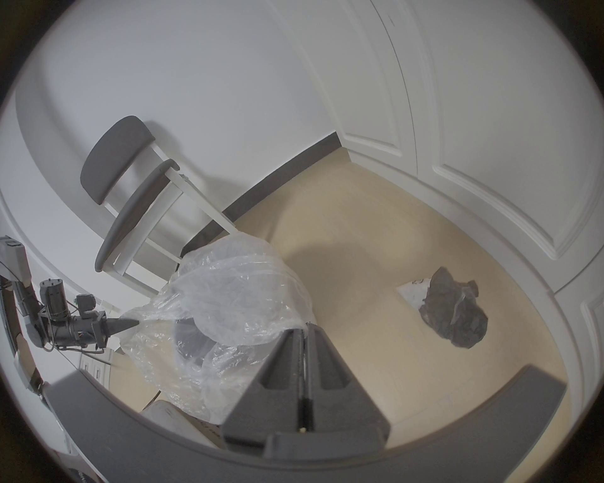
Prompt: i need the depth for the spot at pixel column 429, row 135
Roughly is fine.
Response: 23 cm

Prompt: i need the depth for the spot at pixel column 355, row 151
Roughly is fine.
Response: 56 cm

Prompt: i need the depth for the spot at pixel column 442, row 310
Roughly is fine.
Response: 16 cm

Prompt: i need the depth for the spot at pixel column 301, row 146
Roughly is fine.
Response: 78 cm

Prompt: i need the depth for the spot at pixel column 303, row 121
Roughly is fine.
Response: 70 cm

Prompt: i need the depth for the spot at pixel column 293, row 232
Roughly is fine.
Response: 59 cm

